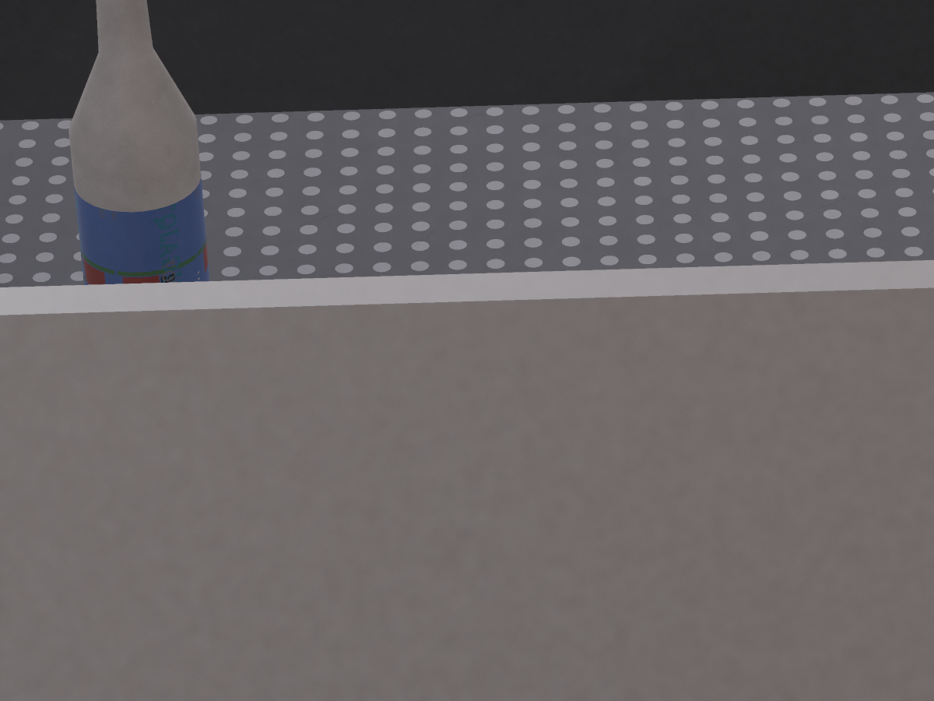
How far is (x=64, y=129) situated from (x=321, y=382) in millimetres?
1276

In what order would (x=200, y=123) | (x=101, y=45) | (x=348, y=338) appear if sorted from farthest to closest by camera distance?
(x=200, y=123) → (x=101, y=45) → (x=348, y=338)

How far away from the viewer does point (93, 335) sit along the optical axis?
1.664 meters

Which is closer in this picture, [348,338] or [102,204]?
[348,338]

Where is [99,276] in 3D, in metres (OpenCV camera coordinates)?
(-0.220, -0.044, 2.574)

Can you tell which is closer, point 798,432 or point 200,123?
point 798,432

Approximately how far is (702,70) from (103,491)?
2690 millimetres

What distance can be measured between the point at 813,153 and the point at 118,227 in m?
0.541

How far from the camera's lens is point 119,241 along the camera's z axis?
2.551 m

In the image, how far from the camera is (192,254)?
2.574 m

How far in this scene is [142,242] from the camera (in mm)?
2550

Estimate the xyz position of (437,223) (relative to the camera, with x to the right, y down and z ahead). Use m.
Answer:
(-0.020, -0.082, 2.802)

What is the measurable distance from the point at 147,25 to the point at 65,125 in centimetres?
43.0

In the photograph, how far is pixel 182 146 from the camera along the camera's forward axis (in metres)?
2.532

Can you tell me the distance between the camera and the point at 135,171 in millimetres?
2524

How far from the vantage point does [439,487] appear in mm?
1703

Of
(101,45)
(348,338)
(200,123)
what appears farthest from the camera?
(200,123)

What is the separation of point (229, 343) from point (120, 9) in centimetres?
85.5

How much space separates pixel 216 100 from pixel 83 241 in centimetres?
176.8

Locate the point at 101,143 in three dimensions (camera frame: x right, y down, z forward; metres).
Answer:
(-0.214, -0.121, 2.521)

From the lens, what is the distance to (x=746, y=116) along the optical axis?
9.527 feet

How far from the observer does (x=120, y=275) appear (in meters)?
2.565
